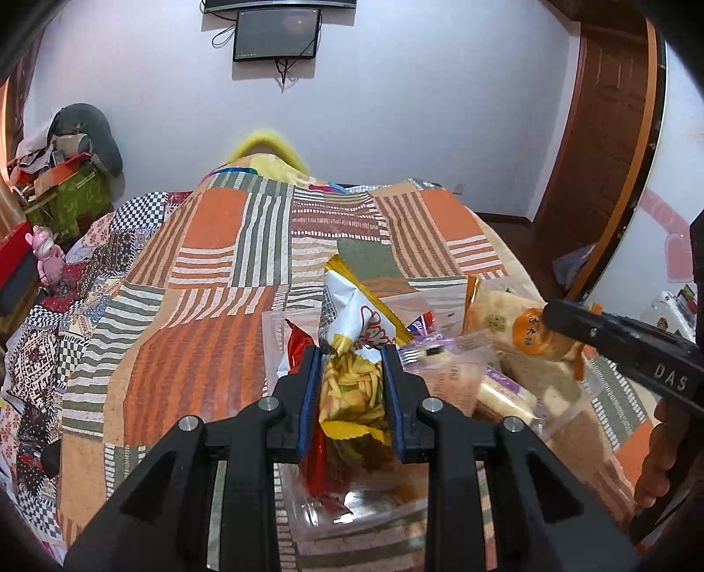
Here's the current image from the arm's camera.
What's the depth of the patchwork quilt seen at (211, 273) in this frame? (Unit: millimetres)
420

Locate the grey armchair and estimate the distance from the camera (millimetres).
Not in this picture

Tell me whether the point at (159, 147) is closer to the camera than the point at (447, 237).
No

